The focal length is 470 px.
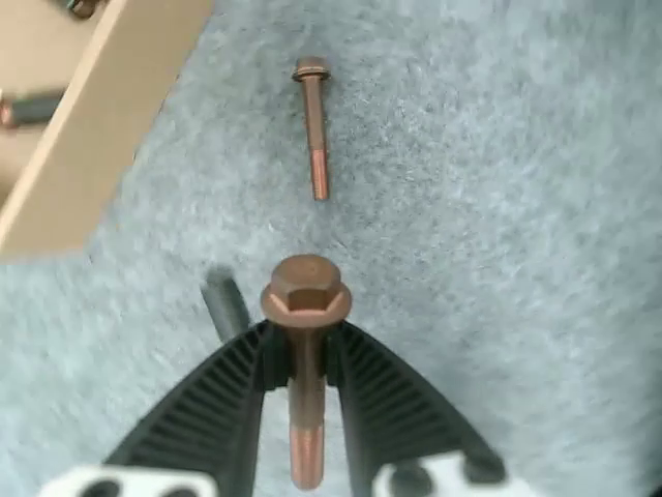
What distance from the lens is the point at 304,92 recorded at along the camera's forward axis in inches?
9.74

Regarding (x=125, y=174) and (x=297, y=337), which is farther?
(x=125, y=174)

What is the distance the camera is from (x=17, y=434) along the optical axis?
0.30 m

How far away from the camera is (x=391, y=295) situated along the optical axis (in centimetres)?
26.1

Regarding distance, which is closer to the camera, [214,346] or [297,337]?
[297,337]

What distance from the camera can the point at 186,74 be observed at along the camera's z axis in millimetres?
266

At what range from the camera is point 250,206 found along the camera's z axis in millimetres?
267

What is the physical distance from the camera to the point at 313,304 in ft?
0.37

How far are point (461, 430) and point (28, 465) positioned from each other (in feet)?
1.06

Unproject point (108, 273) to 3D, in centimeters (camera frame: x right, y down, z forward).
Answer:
(-13.3, 1.5, 28.2)

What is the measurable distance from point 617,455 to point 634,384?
40 mm

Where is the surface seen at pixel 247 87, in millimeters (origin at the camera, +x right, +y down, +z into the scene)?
(-46, -90, 262)

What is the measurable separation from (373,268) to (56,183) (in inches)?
6.53

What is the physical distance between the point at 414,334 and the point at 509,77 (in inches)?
5.75

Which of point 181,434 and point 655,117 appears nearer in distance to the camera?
point 181,434

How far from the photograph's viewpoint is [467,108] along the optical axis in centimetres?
24.8

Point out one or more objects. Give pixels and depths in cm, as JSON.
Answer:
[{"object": "grey counter", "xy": [517, 208], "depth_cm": 24.9}]

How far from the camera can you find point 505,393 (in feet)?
0.84
